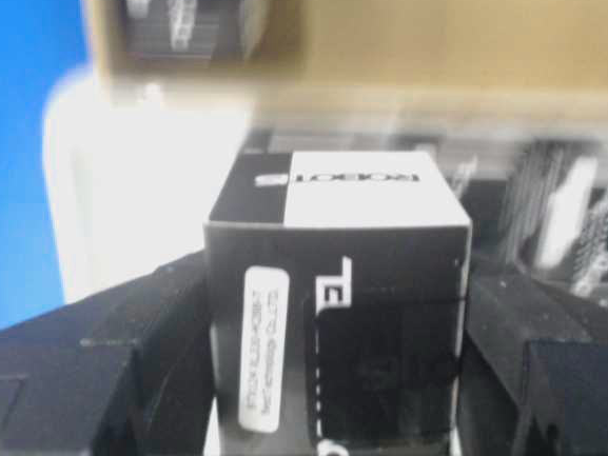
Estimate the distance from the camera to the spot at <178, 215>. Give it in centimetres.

I'd say 34.7cm.

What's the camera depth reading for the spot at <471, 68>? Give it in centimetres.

About 31.2cm.

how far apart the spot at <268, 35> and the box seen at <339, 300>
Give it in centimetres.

Somewhere around 21.2cm.

